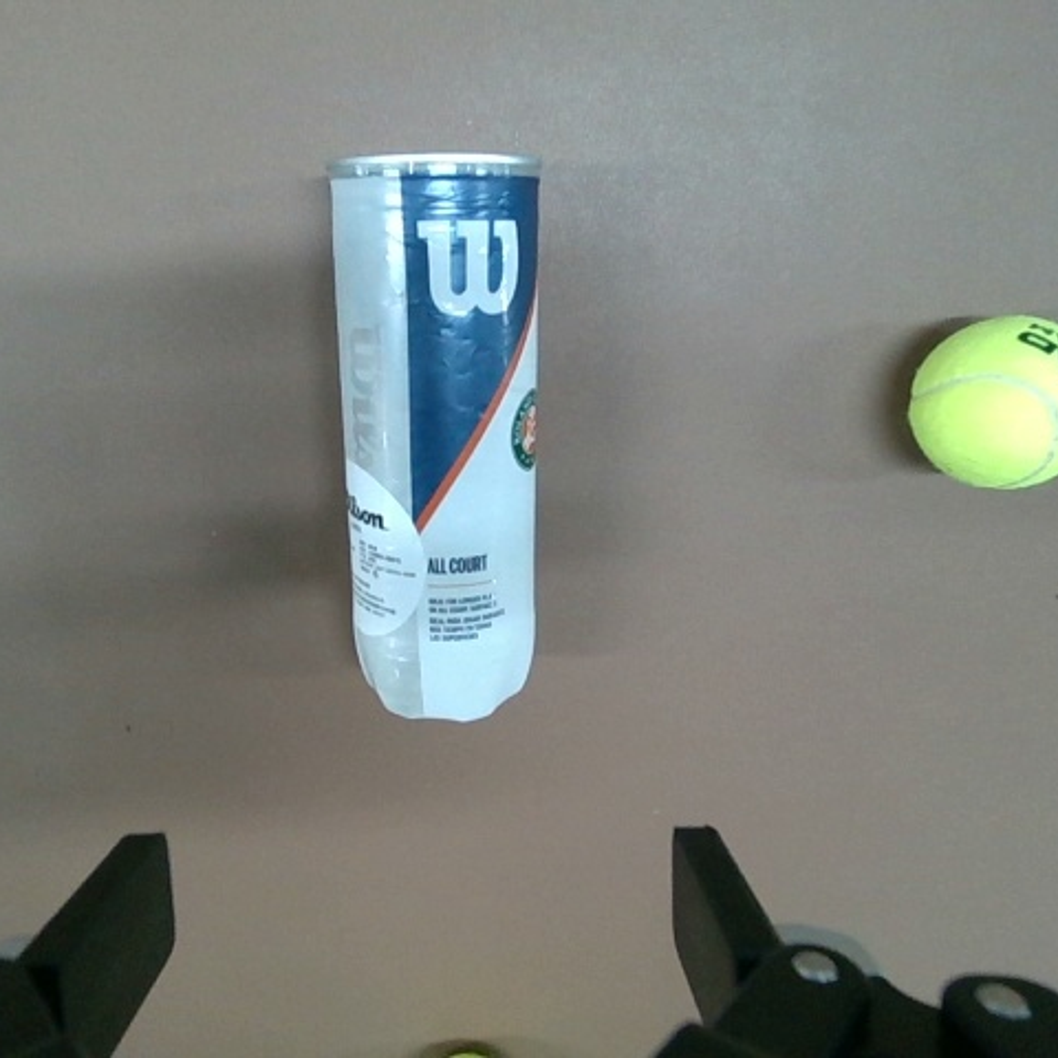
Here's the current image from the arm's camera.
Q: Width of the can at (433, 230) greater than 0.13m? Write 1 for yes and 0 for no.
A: 0
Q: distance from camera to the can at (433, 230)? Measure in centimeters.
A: 27.3cm
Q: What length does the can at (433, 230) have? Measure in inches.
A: 8.0in
